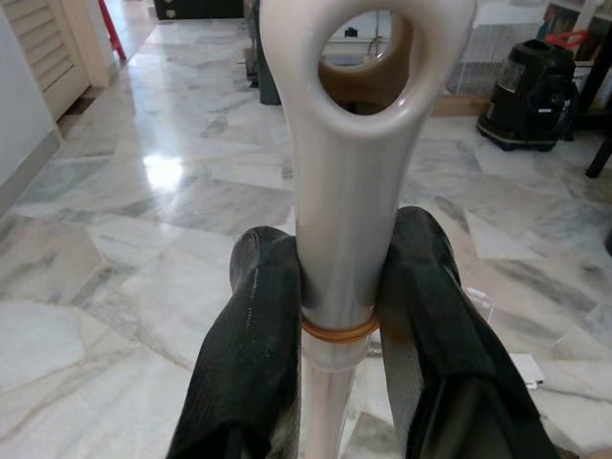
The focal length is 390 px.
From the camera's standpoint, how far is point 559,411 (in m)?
0.870

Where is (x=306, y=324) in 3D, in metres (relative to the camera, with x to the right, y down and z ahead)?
(-0.001, 0.024, 0.096)

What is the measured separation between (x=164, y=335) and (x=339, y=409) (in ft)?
3.165

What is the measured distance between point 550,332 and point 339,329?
3.772ft

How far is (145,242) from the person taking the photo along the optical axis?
4.150 feet

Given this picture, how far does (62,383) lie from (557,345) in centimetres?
122.1

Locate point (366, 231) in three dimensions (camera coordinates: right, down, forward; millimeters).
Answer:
(11, 1, 75)

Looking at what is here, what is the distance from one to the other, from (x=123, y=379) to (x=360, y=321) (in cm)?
98.8

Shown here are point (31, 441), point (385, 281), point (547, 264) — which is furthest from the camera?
point (547, 264)

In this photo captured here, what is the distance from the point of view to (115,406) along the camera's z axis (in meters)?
0.864

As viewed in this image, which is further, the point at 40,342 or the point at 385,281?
the point at 40,342

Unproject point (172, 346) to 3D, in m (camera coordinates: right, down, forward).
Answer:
(-0.345, 0.297, 0.976)

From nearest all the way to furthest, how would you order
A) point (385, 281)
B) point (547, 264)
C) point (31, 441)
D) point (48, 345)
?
1. point (385, 281)
2. point (31, 441)
3. point (48, 345)
4. point (547, 264)

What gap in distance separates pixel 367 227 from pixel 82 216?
59.70 inches

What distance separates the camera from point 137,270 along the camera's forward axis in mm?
1173

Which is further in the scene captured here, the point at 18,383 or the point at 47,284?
the point at 47,284

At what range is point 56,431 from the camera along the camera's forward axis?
82.6 cm

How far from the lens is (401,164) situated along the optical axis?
0.228 ft

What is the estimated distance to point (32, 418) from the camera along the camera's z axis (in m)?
0.845

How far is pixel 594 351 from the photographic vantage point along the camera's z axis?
0.985 meters

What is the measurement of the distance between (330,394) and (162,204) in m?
1.410

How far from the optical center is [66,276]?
1.149 m

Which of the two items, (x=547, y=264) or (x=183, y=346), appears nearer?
(x=183, y=346)
